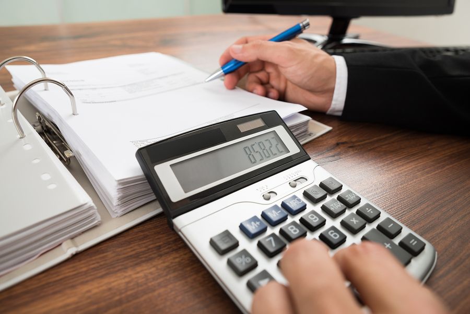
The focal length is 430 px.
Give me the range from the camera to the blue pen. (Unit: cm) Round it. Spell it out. forty-one centimetres
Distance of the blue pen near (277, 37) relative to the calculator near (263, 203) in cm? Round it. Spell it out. twenty-one centimetres
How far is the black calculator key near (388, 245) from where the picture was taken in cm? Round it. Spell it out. twenty-three centimetres
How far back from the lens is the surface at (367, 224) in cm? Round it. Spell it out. twenty-four centimetres
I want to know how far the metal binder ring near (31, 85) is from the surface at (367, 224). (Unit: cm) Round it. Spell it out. twenty-one centimetres
